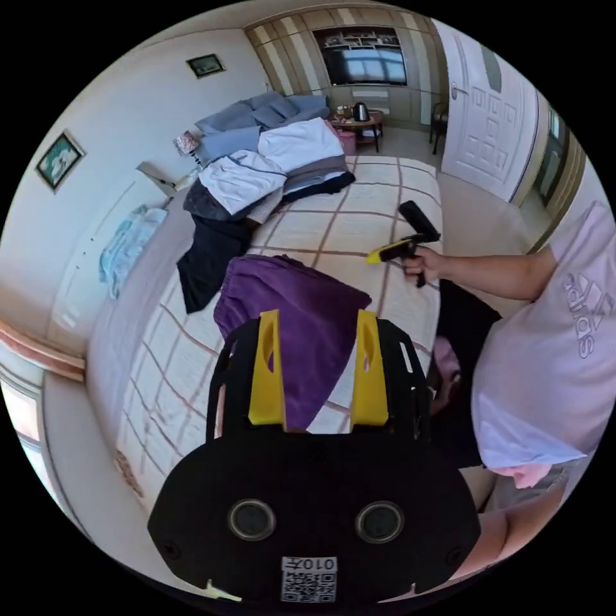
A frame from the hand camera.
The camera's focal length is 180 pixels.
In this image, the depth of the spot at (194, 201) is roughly 0.54 m.
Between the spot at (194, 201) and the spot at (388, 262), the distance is 0.74 m.
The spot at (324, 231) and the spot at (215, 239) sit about 0.40 m from each other.
